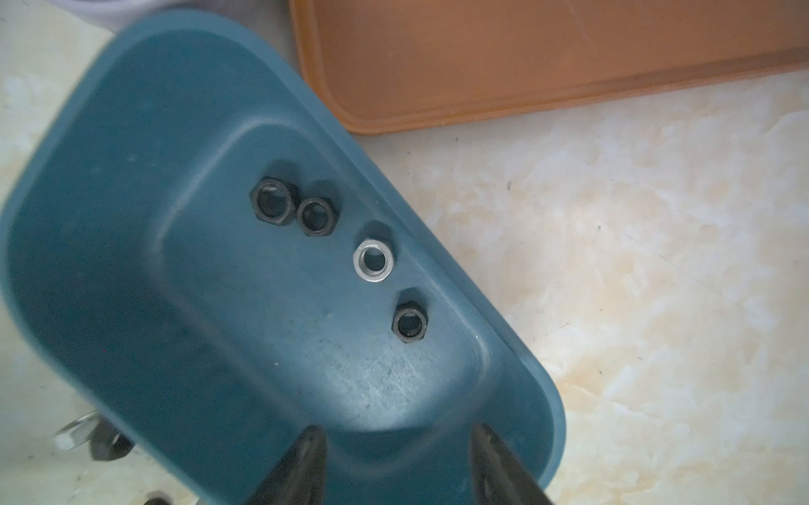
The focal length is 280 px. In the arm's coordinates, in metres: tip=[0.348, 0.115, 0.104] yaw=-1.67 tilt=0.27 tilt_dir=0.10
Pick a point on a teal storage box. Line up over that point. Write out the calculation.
Teal storage box: at (131, 284)
Where the gripper would land: (408, 328)
Offset right in the picture ≈ -0.161 m
Offset up in the picture ≈ 0.028 m
Picture right, in the arm's axes = (cos(yaw), sin(yaw)) = (cos(-1.67), sin(-1.67)) = (-0.099, -0.995)
Picture up, in the arm's axes = (-sin(yaw), cos(yaw)) = (0.995, -0.099)
Move = offset right · picture right + offset up · picture up = -0.161 · (-0.099, -0.995) + 0.028 · (0.995, -0.099) = (0.044, 0.157) m
Goal = tip + move = (0.348, 0.115) + (0.044, 0.157) = (0.392, 0.272) m
Length of the move = √(0.044² + 0.157²) = 0.163 m
Already lined up (within 0.02 m)? 0.163 ≥ 0.02, so no
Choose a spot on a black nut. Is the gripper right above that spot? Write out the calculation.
Black nut: at (107, 443)
Where the gripper would land: (408, 328)
Offset right in the picture ≈ -0.206 m
Offset up in the picture ≈ -0.080 m
Picture right, in the arm's axes = (cos(yaw), sin(yaw)) = (cos(-1.67), sin(-1.67)) = (-0.099, -0.995)
Picture up, in the arm's axes = (-sin(yaw), cos(yaw)) = (0.995, -0.099)
Move = offset right · picture right + offset up · picture up = -0.206 · (-0.099, -0.995) + (-0.080) · (0.995, -0.099) = (-0.059, 0.213) m
Goal = tip + move = (0.348, 0.115) + (-0.059, 0.213) = (0.289, 0.328) m
Length of the move = √((-0.059)² + 0.213²) = 0.221 m
Lined up (within 0.02 m)? 0.221 ≥ 0.02, so no
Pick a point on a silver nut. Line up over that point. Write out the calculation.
Silver nut: at (72, 434)
Where the gripper would land: (408, 328)
Offset right in the picture ≈ -0.234 m
Offset up in the picture ≈ -0.076 m
Picture right, in the arm's axes = (cos(yaw), sin(yaw)) = (cos(-1.67), sin(-1.67)) = (-0.099, -0.995)
Picture up, in the arm's axes = (-sin(yaw), cos(yaw)) = (0.995, -0.099)
Move = offset right · picture right + offset up · picture up = -0.234 · (-0.099, -0.995) + (-0.076) · (0.995, -0.099) = (-0.052, 0.240) m
Goal = tip + move = (0.348, 0.115) + (-0.052, 0.240) = (0.296, 0.355) m
Length of the move = √((-0.052)² + 0.240²) = 0.246 m
Already lined up (within 0.02 m)? 0.246 ≥ 0.02, so no
